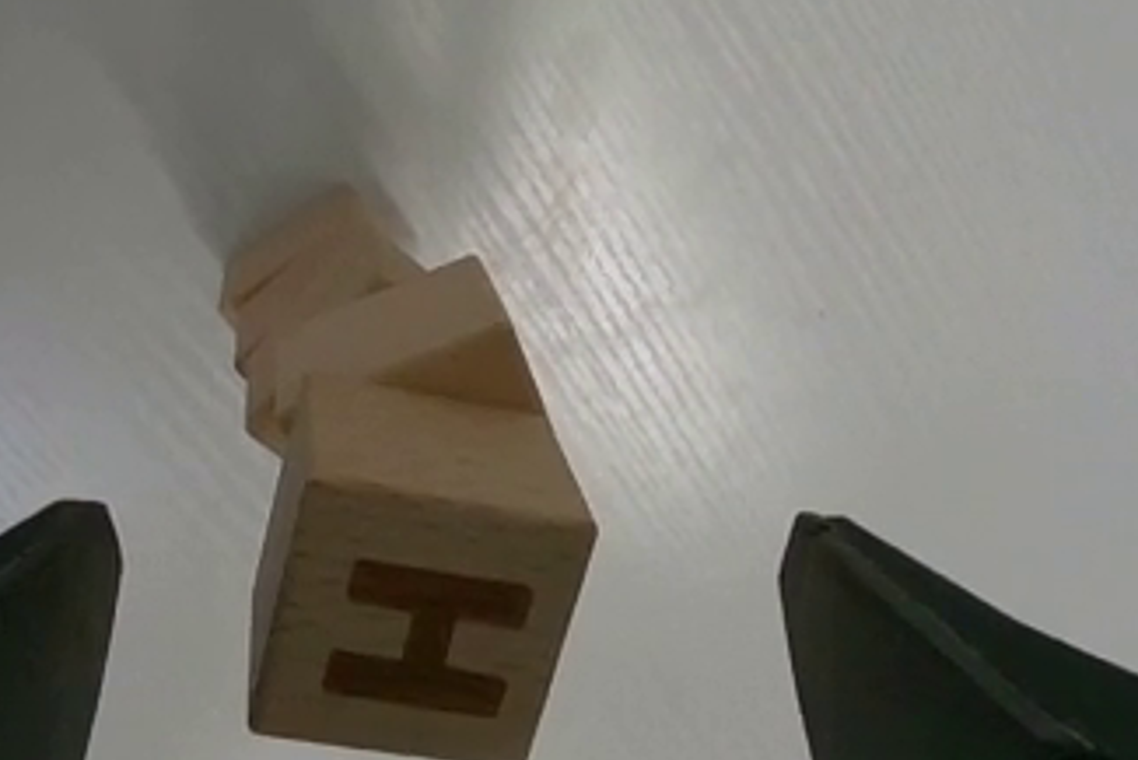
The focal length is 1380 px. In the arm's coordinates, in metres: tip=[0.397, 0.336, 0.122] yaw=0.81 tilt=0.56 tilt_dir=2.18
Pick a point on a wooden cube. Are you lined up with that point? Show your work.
Wooden cube: pixel (432, 523)
Going straight down, the gripper lands at: (437, 539)
Gap right in the image ≈ -0.001 m
Gap up in the image ≈ 0.005 m
Image right, in the arm's axes = (cos(yaw), sin(yaw)) = (cos(0.81), sin(0.81)) = (0.689, 0.724)
Image up, in the arm's axes = (-sin(yaw), cos(yaw)) = (-0.724, 0.689)
Move = gap right × image right + gap up × image up = -0.001 × (0.689, 0.724) + 0.005 × (-0.724, 0.689) = (-0.004, 0.003) m
Goal = tip + move = (0.397, 0.336) + (-0.004, 0.003) = (0.393, 0.339) m
Distance to move = √((-0.004)² + 0.003²) = 0.005 m
Lined up (within 0.02 m)? 0.005 < 0.02, so yes
